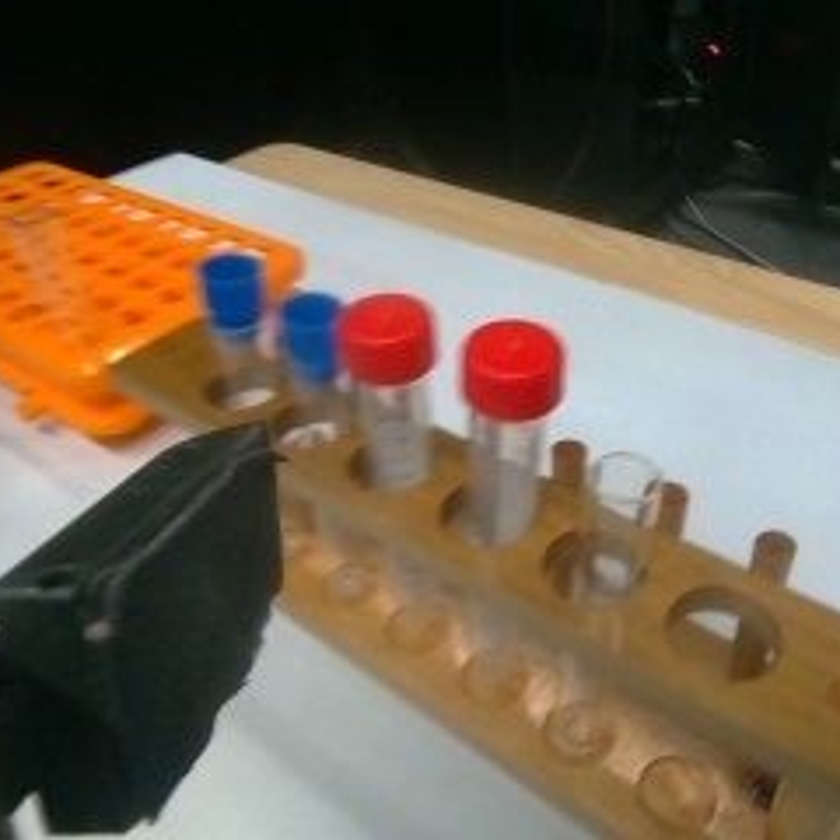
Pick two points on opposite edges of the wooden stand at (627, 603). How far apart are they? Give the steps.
Real size ≈ 9.0 cm
Edges: (543, 794), (680, 487)
Size in the image = √((680 − 543)² + (794 − 487)²) = 336 px
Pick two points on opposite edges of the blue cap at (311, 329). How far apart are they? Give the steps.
Real size ≈ 2.2 cm
Edges: (311, 292), (311, 383)
Size in the image = 383 − 292 = 91 px
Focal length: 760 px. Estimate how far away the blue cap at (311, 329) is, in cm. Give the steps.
Distance from the camera = focal length × real size / size in the image = 760 × 2.2 / 91 = 18.4 cm
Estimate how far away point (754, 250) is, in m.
1.754
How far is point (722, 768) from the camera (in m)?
0.200
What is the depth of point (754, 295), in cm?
44.9
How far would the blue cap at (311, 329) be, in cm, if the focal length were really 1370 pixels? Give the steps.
Distance from the camera = focal length × real size / size in the image = 1370 × 2.2 / 91 = 33.1 cm
